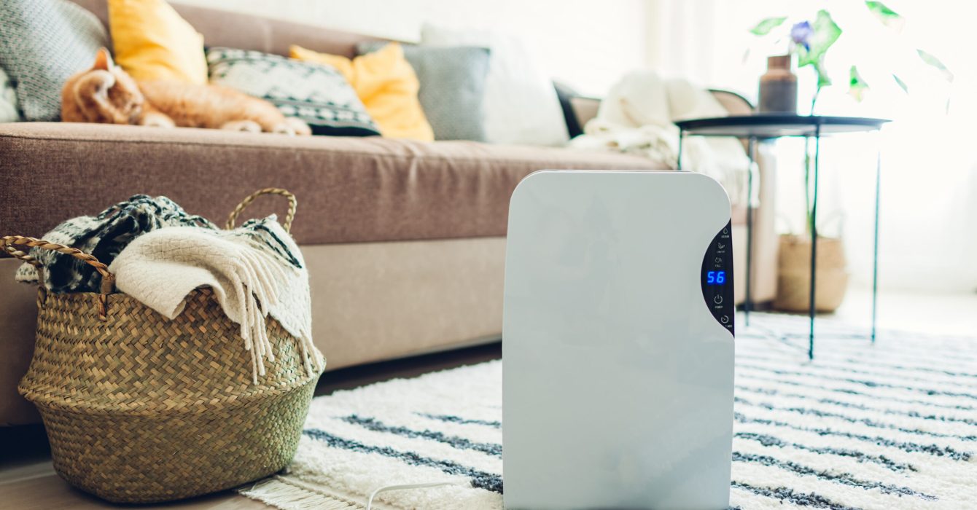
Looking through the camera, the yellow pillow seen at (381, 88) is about 247 cm away.
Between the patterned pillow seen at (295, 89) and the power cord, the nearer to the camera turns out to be the power cord.
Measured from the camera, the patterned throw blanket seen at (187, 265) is 136 cm away.
